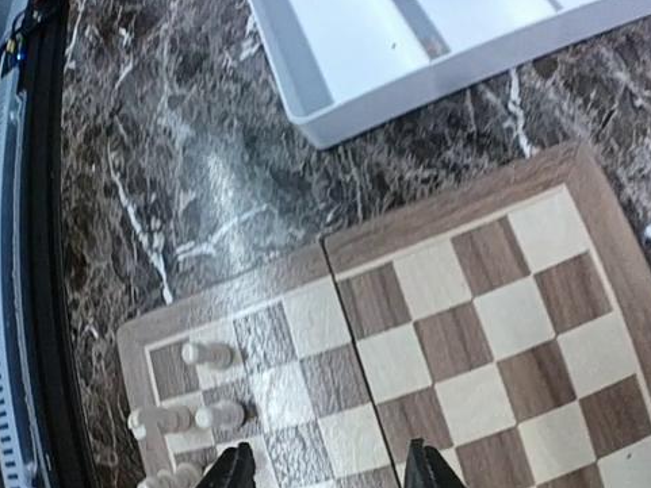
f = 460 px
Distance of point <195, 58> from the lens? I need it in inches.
13.0 in
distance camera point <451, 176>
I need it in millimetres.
246 mm
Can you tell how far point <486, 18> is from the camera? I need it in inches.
10.1 in
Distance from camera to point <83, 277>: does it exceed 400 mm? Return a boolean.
false
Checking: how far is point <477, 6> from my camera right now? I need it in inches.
10.3 in
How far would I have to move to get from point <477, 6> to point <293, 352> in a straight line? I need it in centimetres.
23.9 cm
